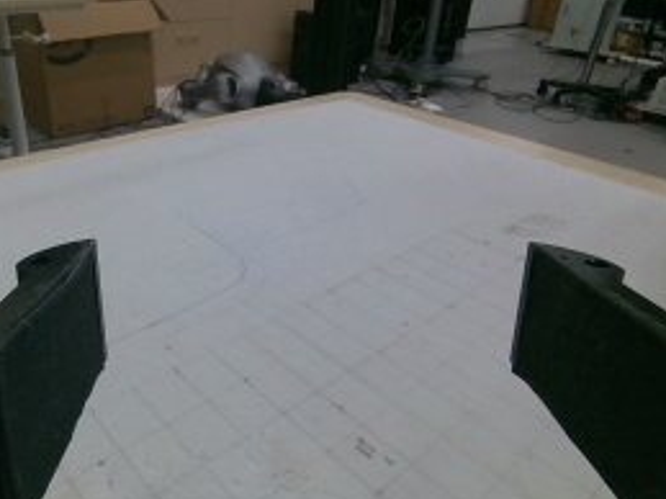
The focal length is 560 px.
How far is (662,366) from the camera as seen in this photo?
2.88 inches

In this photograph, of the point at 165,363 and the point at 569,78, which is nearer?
the point at 165,363

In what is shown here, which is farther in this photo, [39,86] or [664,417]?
[39,86]

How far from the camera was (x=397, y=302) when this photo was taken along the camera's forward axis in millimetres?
299

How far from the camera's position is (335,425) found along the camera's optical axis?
0.220 metres

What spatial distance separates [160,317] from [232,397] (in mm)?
63

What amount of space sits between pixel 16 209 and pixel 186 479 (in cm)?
24.3

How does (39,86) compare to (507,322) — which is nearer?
(507,322)

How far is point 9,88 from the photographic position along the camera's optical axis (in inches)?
66.58

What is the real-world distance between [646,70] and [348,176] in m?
3.615

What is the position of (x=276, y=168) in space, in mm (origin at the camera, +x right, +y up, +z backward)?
(-47, 65, -447)

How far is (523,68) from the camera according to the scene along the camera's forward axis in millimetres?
4286

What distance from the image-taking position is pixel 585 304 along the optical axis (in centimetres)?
8.8

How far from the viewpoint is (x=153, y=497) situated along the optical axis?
0.180 meters

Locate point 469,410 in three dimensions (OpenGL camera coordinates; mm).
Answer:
(54, -66, -237)

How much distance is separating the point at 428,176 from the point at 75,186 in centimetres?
27.3

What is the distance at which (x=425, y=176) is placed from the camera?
464 millimetres

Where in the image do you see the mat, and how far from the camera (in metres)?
(263,232), 0.350 metres
